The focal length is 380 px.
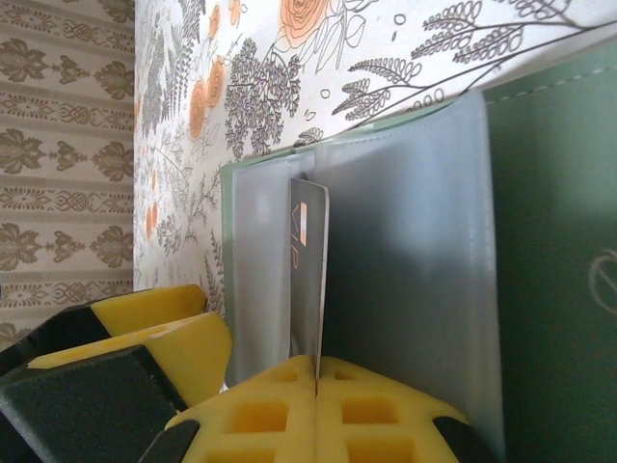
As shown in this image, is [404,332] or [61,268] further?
[61,268]

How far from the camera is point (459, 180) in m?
0.071

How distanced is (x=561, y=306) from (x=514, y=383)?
17 mm

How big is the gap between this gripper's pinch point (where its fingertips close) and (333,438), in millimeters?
35

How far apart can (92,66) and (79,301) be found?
384 millimetres

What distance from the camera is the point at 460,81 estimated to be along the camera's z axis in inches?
3.09

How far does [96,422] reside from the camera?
0.345 ft

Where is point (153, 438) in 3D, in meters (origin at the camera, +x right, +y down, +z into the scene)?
(-0.047, 0.061, 0.111)

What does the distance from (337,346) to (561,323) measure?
0.058 m

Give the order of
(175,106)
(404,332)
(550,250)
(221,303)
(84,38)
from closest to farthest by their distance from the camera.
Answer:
(550,250) → (404,332) → (221,303) → (175,106) → (84,38)

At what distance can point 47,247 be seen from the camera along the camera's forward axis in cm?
55.6

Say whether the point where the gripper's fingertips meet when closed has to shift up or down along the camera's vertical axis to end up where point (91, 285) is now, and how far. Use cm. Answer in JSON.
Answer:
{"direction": "down", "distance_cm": 5.0}

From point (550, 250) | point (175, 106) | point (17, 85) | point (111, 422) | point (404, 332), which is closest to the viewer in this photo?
point (550, 250)

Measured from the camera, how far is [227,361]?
5.52 inches

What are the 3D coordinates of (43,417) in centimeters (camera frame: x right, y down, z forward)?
(-7.2, 5.0, 10.1)

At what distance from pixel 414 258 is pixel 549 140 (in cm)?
3.3

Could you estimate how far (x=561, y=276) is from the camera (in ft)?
0.201

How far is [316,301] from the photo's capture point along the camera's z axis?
3.35 inches

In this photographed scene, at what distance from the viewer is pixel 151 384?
11.1 cm

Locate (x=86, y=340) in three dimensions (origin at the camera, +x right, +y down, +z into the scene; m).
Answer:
(-0.125, 0.061, 0.206)

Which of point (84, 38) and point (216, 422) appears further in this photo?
point (84, 38)

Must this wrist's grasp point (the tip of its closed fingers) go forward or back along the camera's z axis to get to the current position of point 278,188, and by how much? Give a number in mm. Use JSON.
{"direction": "forward", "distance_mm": 38}

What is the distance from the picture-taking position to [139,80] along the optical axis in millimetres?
531

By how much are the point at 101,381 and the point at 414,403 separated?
88mm

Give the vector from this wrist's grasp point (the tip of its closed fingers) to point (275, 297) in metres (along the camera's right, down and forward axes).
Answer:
(-0.014, -0.012, 0.043)

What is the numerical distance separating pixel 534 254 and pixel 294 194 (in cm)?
6.4

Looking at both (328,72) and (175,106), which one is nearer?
(328,72)
